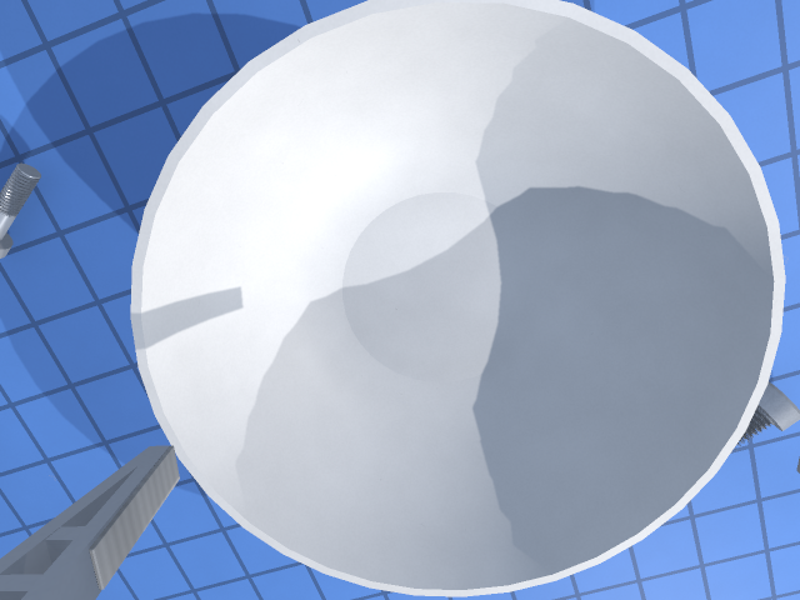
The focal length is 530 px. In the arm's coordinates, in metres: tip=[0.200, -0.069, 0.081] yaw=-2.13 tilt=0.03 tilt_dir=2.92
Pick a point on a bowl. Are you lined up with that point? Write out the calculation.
Bowl: at (458, 293)
Spot straight below the gripper: (444, 278)
Offset right in the image ≈ 0.005 m
Offset up in the image ≈ -0.006 m
Image right, in the arm's axes = (cos(yaw), sin(yaw)) = (cos(-2.13), sin(-2.13)) = (-0.531, -0.848)
Image up, in the arm's axes = (-sin(yaw), cos(yaw)) = (0.848, -0.531)
Move = offset right × image right + offset up × image up = 0.005 × (-0.531, -0.848) + (-0.006) × (0.848, -0.531) = (-0.008, -0.001) m
Goal = tip + move = (0.200, -0.069) + (-0.008, -0.001) = (0.192, -0.070) m
Distance to move = √((-0.008)² + (-0.001)²) = 0.008 m
Lined up (within 0.02 m)? 0.008 < 0.02, so yes
